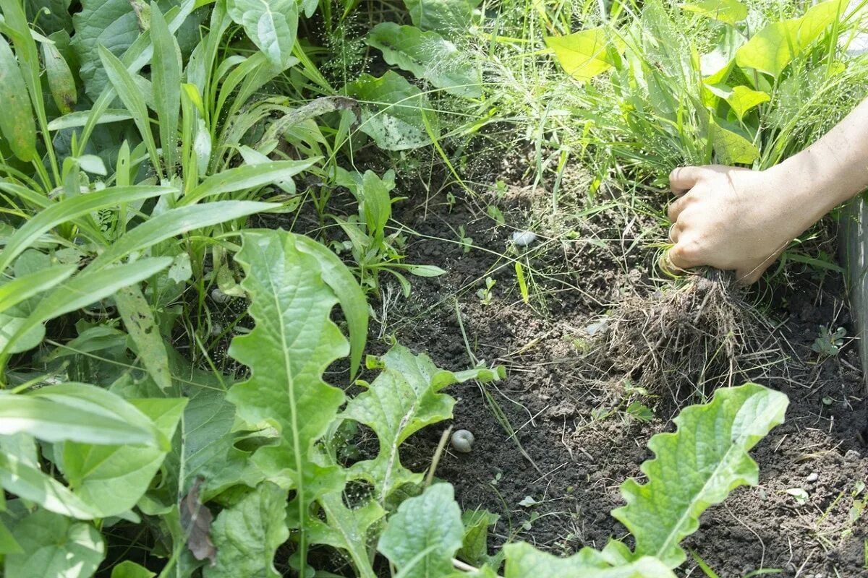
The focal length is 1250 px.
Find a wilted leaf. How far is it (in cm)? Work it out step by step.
Position in the image: (198, 526)
Opposite edges: (192, 485), (211, 565)
Size in the image = √((211 - 192)² + (565 - 485)²) = 82 px
Physical size ≈ 5.0 cm
Distance from the camera = focal length · physical size / size in the image = 1250 · 5.0 / 82 = 76.2 cm
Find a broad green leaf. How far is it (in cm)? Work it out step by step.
Position in the image: (289, 363)
Opposite edges: (276, 230), (302, 563)
Size in the image = √((302 - 276)² + (563 - 230)²) = 334 px
Physical size ≈ 20.5 cm
Distance from the camera = focal length · physical size / size in the image = 1250 · 20.5 / 334 = 76.7 cm
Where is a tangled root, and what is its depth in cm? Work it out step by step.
Position in the image: (687, 339)
Opposite edges: (590, 349), (772, 331)
Size in the image = √((772 - 590)² + (349 - 331)²) = 183 px
Physical size ≈ 13.3 cm
Distance from the camera = focal length · physical size / size in the image = 1250 · 13.3 / 183 = 90.8 cm
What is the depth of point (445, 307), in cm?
94.4
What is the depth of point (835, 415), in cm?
89.3
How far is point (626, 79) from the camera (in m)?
0.96
